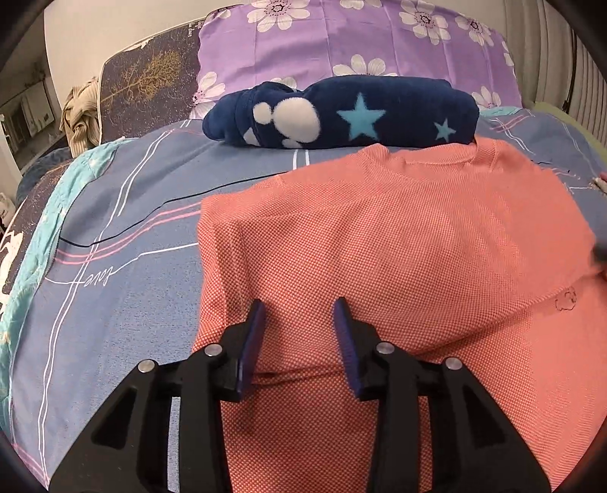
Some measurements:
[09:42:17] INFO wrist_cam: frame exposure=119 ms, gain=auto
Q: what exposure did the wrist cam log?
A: 119 ms
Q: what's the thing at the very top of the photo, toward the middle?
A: a purple pillow with white flowers
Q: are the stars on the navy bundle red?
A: no, they're light blue
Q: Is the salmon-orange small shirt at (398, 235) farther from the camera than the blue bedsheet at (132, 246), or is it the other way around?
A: The blue bedsheet.
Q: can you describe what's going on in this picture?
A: a black two-fingered gripper is reaching over a salmon-colored garment that's partly folded on a bed. behind it there's a rolled or folded navy cloth and a floral pillow, all on a blue patterned sheet.
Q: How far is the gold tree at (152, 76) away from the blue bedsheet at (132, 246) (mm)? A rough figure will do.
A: 876 millimeters.
